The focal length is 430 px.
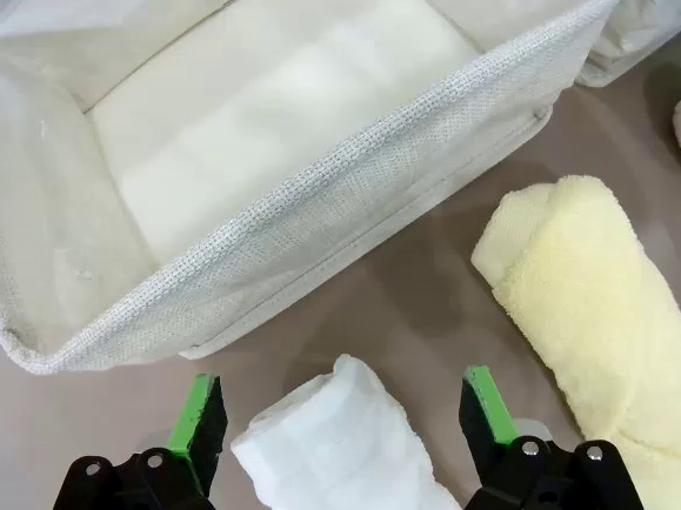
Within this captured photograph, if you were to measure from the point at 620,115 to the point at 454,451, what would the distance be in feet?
0.809

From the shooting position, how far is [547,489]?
0.281 ft

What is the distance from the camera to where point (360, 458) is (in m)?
0.172

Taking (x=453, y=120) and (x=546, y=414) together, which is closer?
(x=453, y=120)

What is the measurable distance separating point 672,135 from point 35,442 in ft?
1.781

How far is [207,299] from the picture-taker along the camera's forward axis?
0.144 metres

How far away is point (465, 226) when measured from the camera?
0.795 ft

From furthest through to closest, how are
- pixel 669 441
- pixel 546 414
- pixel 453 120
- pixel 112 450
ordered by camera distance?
pixel 112 450, pixel 546 414, pixel 669 441, pixel 453 120

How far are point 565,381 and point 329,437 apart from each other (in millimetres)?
119

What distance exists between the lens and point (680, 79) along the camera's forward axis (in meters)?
0.233

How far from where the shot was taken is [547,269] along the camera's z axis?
17.0cm

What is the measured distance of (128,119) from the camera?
0.271m

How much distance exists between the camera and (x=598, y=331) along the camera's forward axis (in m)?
0.164

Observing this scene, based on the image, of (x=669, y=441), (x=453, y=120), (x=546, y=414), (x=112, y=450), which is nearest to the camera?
(x=453, y=120)

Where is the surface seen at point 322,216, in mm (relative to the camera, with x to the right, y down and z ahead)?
(-6, -13, 139)

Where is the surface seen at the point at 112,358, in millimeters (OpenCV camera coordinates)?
(-84, 38, 139)

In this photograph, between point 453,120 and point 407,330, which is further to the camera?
point 407,330

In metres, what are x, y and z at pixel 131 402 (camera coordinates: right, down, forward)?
(-0.142, 0.100, 0.253)

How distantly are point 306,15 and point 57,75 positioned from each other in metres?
0.177

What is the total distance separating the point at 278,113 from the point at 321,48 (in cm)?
5.5

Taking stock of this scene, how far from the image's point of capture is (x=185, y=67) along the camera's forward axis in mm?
271

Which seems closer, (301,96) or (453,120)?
(453,120)

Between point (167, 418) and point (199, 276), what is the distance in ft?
0.586
